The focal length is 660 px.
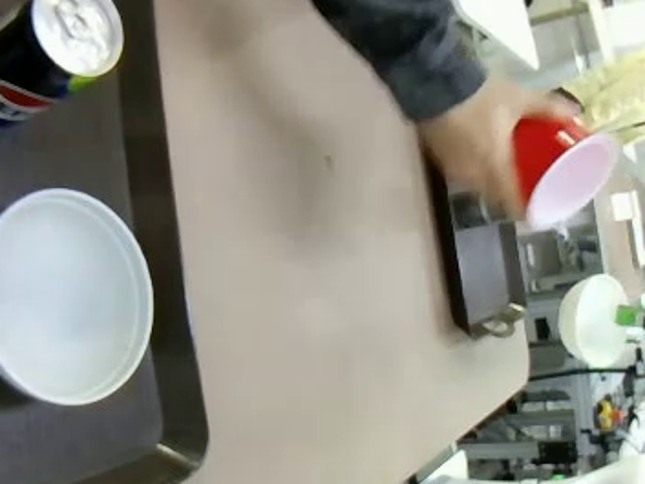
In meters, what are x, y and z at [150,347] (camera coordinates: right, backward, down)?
(-0.122, -0.453, 0.073)

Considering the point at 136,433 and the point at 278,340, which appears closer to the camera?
the point at 136,433

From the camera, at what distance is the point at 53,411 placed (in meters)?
0.378

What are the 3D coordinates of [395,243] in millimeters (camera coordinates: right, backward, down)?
(91, -826, 2)

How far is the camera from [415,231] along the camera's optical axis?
0.879 metres

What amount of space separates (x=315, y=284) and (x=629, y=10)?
4.186 meters

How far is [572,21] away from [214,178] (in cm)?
408.4

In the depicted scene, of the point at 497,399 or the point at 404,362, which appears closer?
the point at 404,362

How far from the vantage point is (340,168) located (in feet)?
2.428

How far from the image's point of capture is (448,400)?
882 millimetres

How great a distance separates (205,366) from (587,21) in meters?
4.166

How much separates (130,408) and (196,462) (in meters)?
0.060

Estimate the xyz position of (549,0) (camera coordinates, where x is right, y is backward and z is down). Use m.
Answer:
(1.498, -4.085, -1.642)

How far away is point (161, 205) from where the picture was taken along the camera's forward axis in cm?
45.9

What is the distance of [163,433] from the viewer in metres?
0.454

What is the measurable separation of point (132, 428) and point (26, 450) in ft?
0.292

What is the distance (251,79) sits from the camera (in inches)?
24.48

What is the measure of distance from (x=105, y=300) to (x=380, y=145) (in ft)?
1.689

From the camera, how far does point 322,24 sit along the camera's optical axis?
2.493ft

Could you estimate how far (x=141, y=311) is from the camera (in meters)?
0.394

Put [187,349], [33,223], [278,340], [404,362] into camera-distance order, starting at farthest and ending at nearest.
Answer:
[404,362], [278,340], [187,349], [33,223]

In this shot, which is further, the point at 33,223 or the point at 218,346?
the point at 218,346

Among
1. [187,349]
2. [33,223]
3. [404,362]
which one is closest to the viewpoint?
[33,223]
